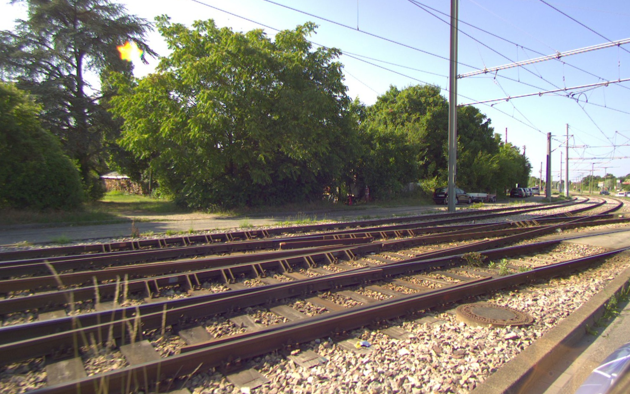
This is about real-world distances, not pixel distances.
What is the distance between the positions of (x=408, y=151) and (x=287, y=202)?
15.1m

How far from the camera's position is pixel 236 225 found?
1362 cm

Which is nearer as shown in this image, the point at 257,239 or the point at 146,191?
the point at 257,239

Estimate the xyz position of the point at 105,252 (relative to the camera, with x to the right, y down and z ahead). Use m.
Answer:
(-4.02, 1.03, 7.15)

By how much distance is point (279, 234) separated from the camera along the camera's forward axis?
10997mm

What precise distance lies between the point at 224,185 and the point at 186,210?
2.83 metres

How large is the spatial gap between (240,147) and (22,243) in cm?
1068

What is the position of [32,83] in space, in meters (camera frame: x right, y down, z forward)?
(-19.29, -7.45, 24.88)

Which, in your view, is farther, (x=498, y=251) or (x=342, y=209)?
(x=342, y=209)

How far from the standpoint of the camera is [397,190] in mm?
33769

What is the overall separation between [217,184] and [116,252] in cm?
1269

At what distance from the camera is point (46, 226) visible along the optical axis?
13122 millimetres

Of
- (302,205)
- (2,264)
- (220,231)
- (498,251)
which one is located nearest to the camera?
(2,264)

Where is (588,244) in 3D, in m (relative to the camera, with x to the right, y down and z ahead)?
(6.94, 1.14, 9.94)

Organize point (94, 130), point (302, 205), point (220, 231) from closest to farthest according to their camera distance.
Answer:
point (220, 231)
point (302, 205)
point (94, 130)

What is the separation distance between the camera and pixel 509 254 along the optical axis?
8.86m

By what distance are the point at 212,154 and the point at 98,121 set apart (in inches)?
452

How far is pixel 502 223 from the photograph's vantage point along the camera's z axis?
14.6 m

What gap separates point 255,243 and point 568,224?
42.6ft

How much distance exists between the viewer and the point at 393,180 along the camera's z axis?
3081cm

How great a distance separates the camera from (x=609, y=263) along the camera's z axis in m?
7.97

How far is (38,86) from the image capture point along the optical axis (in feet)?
73.8

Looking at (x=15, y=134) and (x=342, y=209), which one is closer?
(x=15, y=134)
